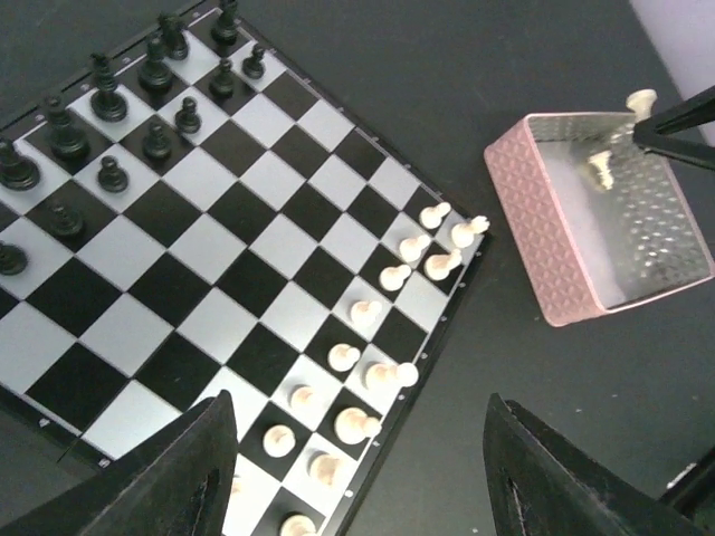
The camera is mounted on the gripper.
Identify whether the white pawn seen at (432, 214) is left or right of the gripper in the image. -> right
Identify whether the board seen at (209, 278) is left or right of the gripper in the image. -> left
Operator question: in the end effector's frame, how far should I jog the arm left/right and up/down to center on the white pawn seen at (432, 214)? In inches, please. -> right by 1.9 in, down by 1.1 in
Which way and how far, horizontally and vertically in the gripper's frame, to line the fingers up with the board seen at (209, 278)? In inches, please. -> left by 3.5 in, down by 1.6 in
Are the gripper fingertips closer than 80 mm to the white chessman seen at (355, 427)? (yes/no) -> no
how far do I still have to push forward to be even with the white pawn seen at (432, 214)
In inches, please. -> 9.1 in
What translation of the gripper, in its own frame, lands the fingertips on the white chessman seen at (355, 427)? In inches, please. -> left by 0.2 in, down by 4.4 in, forward by 4.3 in
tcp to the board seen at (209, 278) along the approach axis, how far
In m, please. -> 0.149 m
